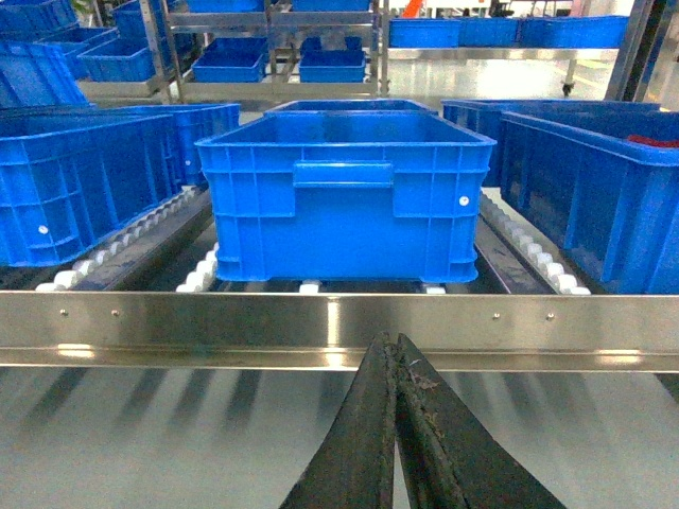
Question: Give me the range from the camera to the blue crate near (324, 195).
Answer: 46.5 centimeters

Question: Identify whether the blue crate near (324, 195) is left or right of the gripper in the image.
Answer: left

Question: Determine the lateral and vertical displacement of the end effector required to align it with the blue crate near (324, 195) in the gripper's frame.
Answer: left 3.9 centimeters / down 9.9 centimeters

